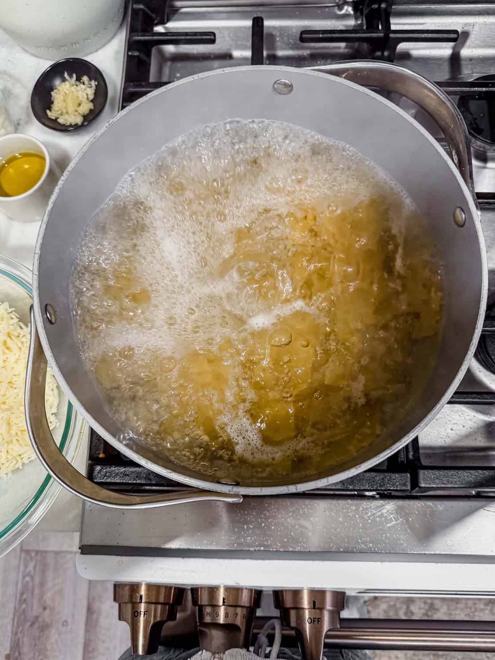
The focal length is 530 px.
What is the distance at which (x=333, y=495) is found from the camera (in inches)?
20.5

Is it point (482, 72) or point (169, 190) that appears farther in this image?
point (482, 72)

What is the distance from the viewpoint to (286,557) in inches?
20.3

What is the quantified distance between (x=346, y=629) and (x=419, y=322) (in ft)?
1.31

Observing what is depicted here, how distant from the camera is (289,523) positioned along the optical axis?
20.4 inches

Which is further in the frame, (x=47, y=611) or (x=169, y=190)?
(x=47, y=611)

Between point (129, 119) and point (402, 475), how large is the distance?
41cm

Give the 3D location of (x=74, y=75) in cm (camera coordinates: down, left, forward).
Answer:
(-30, 20, 63)

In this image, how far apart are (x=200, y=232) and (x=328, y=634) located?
1.62 feet

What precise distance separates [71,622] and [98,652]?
0.08 metres

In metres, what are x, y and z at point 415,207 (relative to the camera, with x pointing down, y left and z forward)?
(-0.12, -0.17, 0.53)

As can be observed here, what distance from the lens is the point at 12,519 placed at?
562mm

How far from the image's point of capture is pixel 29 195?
0.57 m

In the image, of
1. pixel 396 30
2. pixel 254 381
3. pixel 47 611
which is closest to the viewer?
pixel 254 381

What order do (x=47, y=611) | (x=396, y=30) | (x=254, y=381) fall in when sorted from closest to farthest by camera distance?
(x=254, y=381)
(x=396, y=30)
(x=47, y=611)

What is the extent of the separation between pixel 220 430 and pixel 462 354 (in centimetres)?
22

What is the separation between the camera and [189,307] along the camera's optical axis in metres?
0.52

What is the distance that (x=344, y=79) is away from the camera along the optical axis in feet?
1.52

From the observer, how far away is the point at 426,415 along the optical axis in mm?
419

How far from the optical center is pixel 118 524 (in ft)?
1.72

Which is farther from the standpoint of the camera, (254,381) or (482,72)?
(482,72)

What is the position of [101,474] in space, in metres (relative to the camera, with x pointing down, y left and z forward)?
(0.14, 0.14, 0.52)

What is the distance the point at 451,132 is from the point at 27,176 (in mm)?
454
